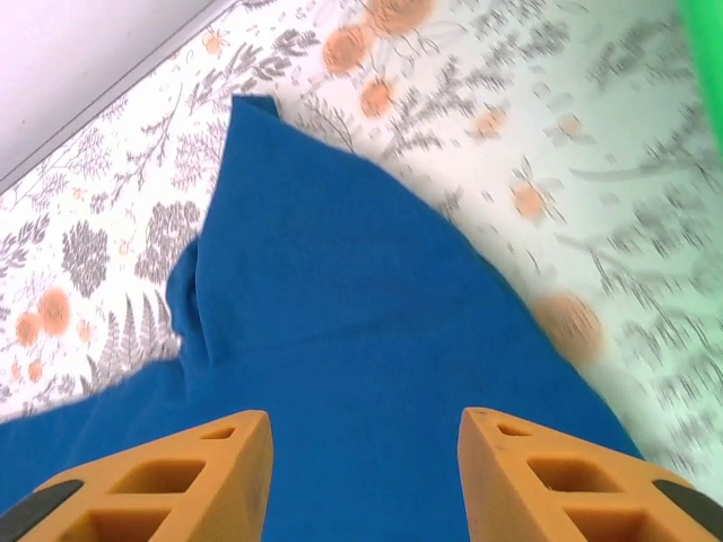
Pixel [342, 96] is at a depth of 26.8cm.
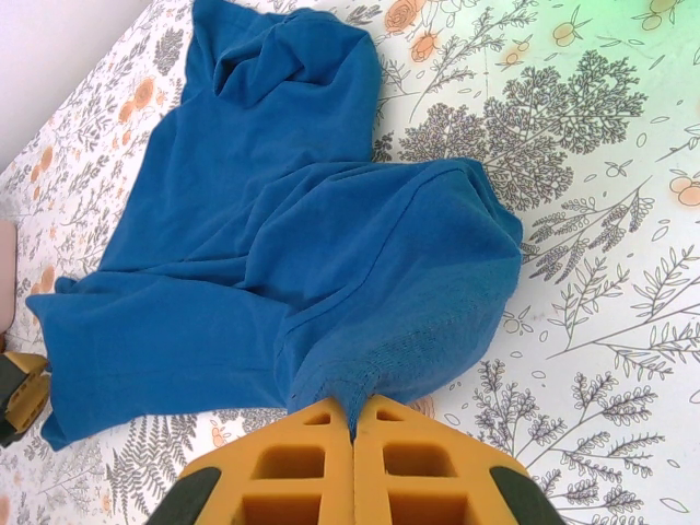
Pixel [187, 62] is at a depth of 43.7cm.
